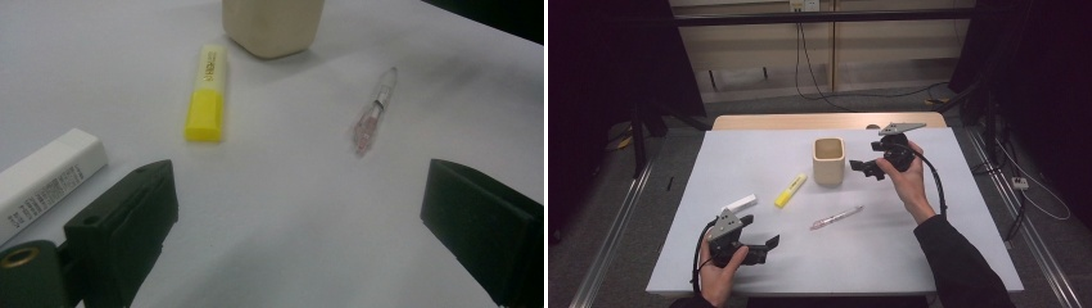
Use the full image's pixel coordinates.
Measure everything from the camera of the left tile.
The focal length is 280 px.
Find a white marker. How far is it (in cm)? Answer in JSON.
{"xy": [45, 180], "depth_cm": 13.0}
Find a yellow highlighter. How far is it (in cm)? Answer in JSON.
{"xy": [207, 94], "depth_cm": 20.3}
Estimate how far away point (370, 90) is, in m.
0.266
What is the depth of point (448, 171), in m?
0.081
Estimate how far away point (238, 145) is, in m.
0.191
